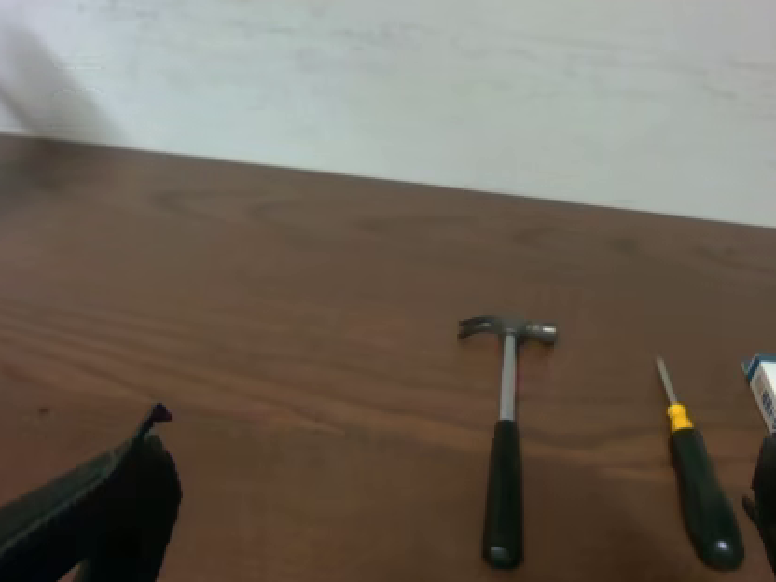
If the frame stays fixed, which way must the picture move to put the screwdriver seen at <711, 525> in the centre, right or left?
Answer: left
Suppose a robot labels objects in order along a horizontal pass, and the hammer seen at <504, 497> gets an earlier label than the screwdriver seen at <711, 525>. Did it start at the right or left?
Answer: left
